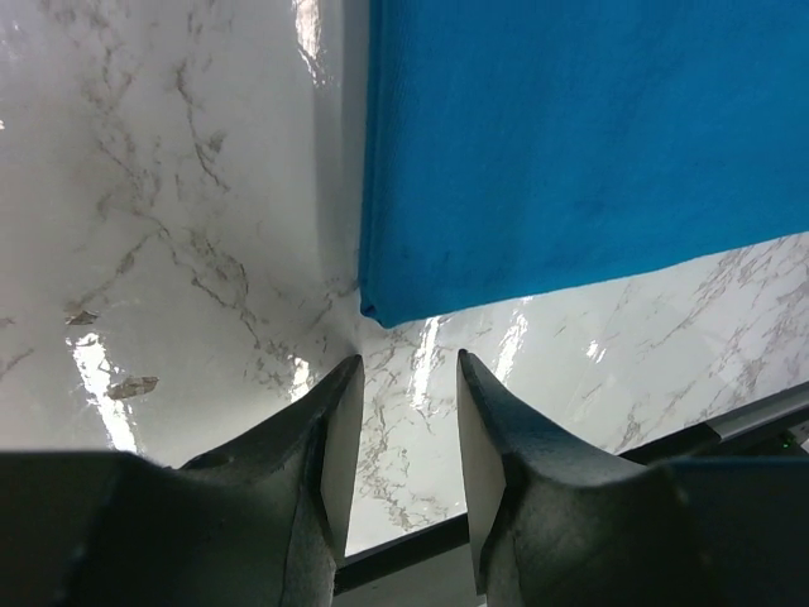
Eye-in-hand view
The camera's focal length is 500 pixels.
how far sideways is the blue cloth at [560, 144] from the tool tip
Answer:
right: 1.5 in
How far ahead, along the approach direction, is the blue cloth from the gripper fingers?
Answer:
1.0 in
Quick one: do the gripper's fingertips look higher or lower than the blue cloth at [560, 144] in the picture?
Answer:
lower
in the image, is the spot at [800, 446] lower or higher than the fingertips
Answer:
lower
